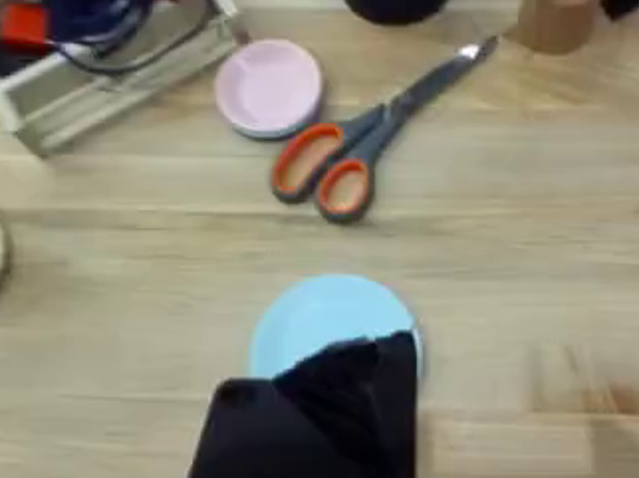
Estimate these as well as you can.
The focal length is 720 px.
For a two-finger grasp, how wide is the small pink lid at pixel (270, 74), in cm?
7.8 cm

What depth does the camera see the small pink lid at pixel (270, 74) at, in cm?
55.2 cm

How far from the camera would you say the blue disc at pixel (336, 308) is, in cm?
49.9 cm

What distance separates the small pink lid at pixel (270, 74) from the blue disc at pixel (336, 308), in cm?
19.4 cm

